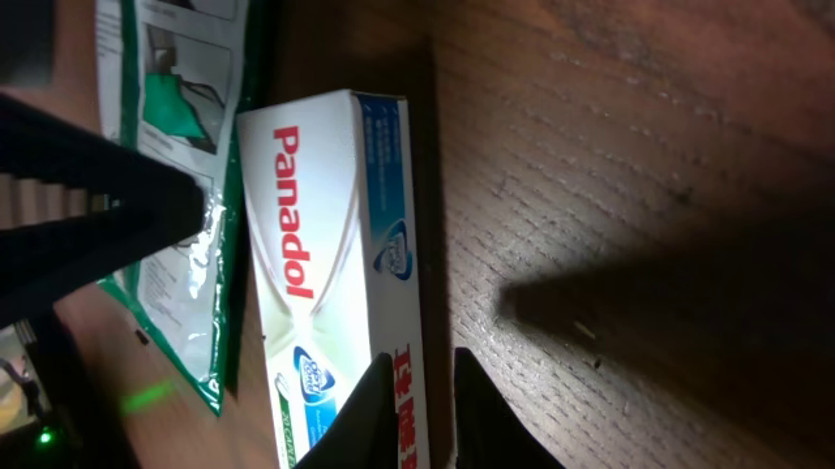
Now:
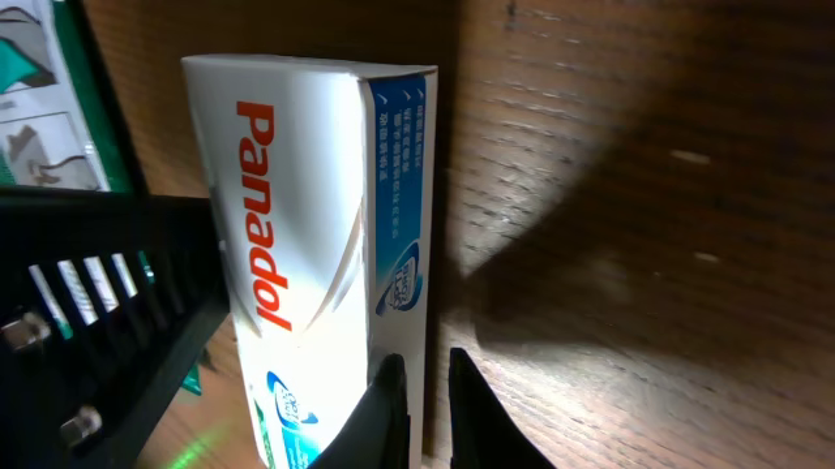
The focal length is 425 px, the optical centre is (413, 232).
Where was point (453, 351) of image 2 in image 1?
on the gripper
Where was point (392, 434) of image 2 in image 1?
on the gripper
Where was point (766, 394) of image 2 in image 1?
out of view
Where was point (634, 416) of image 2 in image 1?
out of view
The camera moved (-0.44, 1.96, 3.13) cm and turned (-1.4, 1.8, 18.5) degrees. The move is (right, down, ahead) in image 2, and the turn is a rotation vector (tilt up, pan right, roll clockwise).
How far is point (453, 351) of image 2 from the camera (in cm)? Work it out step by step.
Same point in image 1: it moves with the camera, so can't triangulate
Depth: about 9.0 cm
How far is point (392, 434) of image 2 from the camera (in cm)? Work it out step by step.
Same point in image 1: it moves with the camera, so can't triangulate
Depth: about 6.4 cm
